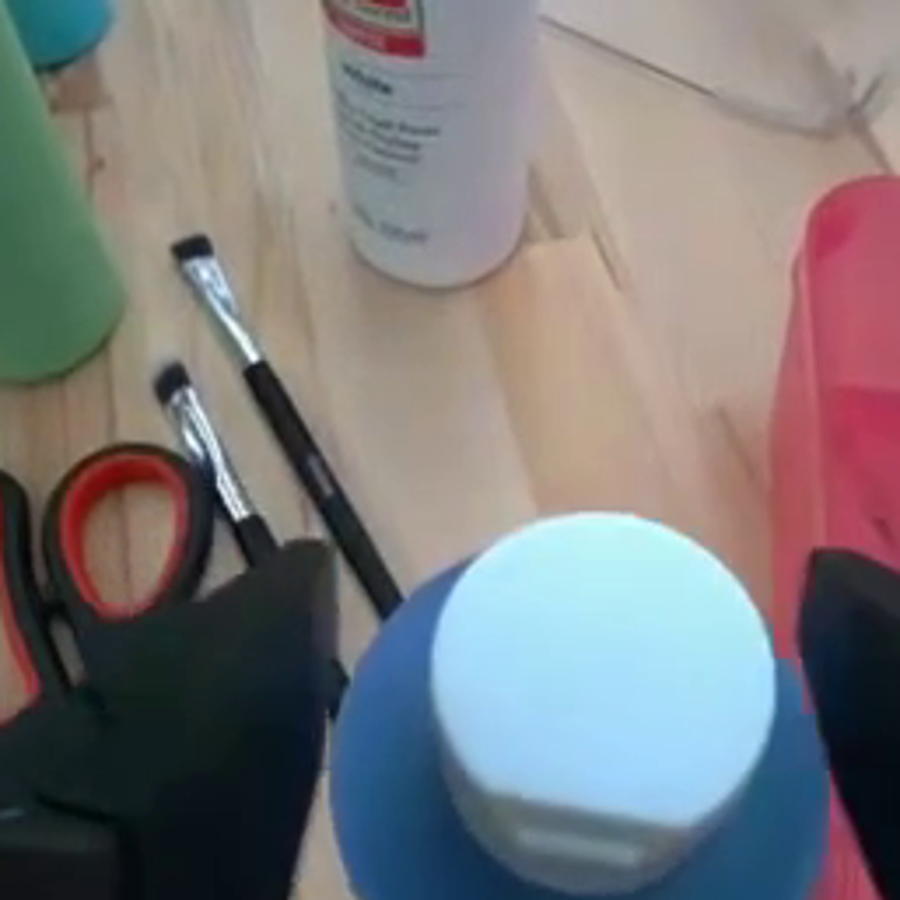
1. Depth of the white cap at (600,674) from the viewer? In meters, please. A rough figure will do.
Around 0.09 meters
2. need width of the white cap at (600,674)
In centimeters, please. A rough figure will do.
Around 3 centimeters
